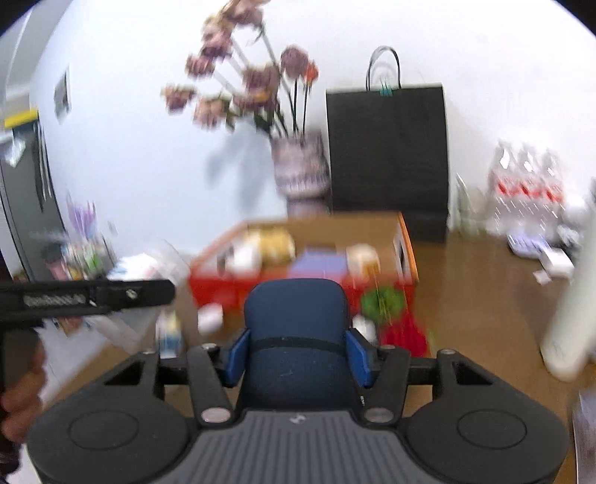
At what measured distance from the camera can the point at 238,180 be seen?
825mm

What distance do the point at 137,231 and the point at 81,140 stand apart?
774mm

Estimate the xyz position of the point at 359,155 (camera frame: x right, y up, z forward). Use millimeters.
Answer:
(122, 231, 529)

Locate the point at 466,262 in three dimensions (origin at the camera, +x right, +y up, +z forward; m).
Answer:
(0.308, 0.009, 0.447)

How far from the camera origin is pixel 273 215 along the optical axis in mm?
828

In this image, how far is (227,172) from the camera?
82.8cm

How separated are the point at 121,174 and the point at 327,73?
1.075 meters

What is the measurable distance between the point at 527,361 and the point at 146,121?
4.236 ft

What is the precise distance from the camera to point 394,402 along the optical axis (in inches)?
2.39

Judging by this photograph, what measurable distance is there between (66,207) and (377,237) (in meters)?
2.343

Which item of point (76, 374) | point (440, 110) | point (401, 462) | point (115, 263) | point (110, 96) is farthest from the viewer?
point (115, 263)

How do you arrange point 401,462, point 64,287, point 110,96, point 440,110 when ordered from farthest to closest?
point 110,96, point 440,110, point 64,287, point 401,462

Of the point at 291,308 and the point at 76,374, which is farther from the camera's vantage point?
the point at 76,374

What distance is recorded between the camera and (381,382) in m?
0.071

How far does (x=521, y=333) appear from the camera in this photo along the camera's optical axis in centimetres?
27.1

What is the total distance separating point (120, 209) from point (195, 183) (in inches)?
25.69

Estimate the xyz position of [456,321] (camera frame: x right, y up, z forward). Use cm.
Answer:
(20.7, -7.1, 32.1)

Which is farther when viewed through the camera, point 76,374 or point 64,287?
point 76,374

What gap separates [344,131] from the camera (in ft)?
1.703

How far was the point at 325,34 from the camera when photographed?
495mm

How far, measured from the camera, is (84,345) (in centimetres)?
152.7

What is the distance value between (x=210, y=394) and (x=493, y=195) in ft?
2.110

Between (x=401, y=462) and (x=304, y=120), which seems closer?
(x=401, y=462)
